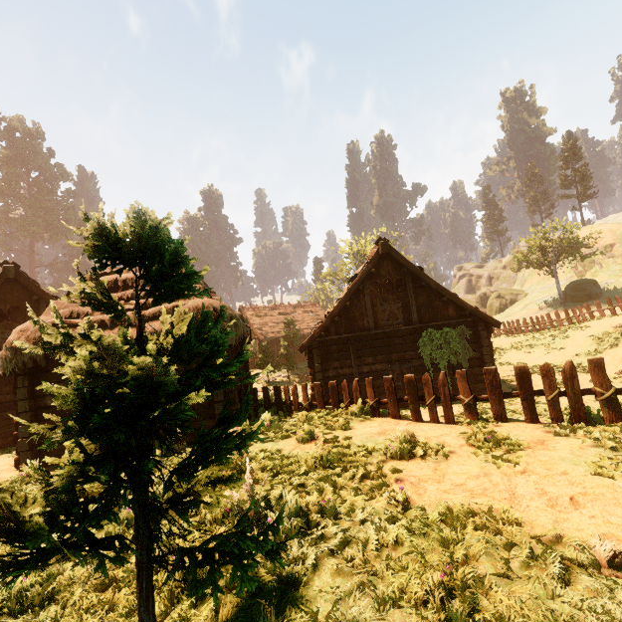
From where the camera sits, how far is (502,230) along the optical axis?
218 feet

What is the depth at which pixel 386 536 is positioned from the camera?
3.69 meters

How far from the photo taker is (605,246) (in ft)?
150

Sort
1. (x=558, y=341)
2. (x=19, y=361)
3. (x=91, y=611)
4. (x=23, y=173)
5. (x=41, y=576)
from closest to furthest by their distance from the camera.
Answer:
(x=91, y=611) → (x=41, y=576) → (x=19, y=361) → (x=558, y=341) → (x=23, y=173)

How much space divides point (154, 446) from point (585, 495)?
10.5 metres

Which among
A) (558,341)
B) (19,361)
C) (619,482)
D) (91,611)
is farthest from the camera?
(558,341)

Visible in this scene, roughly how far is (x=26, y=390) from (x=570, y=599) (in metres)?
12.7

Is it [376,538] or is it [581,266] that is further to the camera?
[581,266]

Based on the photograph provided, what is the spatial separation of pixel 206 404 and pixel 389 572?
8332 millimetres

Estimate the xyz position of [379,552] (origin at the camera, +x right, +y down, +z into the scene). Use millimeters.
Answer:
(757, 2668, 3525)

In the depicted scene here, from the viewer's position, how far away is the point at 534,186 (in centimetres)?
6405

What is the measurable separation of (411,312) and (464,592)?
43.1ft

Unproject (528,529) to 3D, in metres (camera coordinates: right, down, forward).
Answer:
(2.44, 2.45, 3.57)

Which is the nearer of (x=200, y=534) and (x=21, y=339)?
(x=200, y=534)

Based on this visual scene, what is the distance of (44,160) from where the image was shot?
68106 mm

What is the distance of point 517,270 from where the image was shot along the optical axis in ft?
191

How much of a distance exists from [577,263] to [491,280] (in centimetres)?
1579

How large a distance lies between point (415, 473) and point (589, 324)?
74.2 feet

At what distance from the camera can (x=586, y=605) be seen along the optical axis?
2.60 metres

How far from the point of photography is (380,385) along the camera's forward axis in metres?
14.9

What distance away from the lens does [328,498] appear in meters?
4.40

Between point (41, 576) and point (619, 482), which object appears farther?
point (619, 482)

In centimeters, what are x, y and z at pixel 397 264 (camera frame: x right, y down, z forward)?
(424, -228, 1557)
